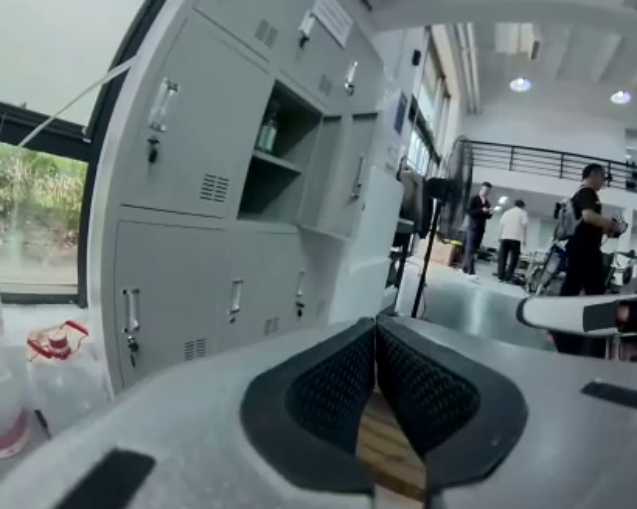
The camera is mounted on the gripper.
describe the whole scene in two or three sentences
the view is from a gripper in a bright, high-ceilinged indoor space, with a bank of metal lockers on the left beside a window showing greenery. a few people are standing around on the right near a large standing fan, with a railed upper level behind them. the gripper's dark textured fingers fill the bottom middle.
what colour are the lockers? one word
grey
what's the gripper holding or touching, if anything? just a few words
not clear, something brown and wood-like shows between the fingers
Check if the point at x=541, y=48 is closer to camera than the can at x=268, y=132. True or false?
False.
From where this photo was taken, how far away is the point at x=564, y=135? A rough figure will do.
Roughly 3.2 m.
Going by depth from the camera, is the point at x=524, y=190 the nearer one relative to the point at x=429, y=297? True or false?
False.
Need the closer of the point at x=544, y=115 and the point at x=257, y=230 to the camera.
The point at x=257, y=230.
